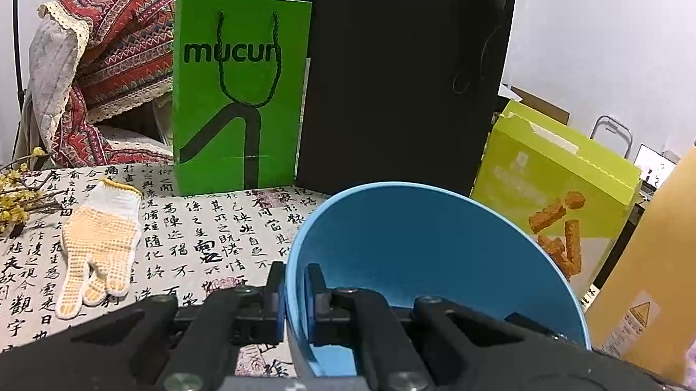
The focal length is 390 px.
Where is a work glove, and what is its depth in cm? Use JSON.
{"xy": [100, 240], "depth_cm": 39.8}
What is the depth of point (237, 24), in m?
0.460
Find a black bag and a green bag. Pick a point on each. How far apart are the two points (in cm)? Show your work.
Black bag: at (403, 82), depth: about 48.9 cm
Green bag: at (238, 91), depth: about 50.2 cm
Difference in the image plane: about 22.0 cm
Depth difference = 50.2 - 48.9 = 1.3 cm
Straight-line distance = sqrt(difference in the image plane^2 + depth difference^2) = sqrt(22.0^2 + 1.3^2) = 22.0 cm
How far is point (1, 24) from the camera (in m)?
1.220
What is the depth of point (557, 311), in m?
0.159
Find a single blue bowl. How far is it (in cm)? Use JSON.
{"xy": [433, 246], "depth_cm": 21.2}
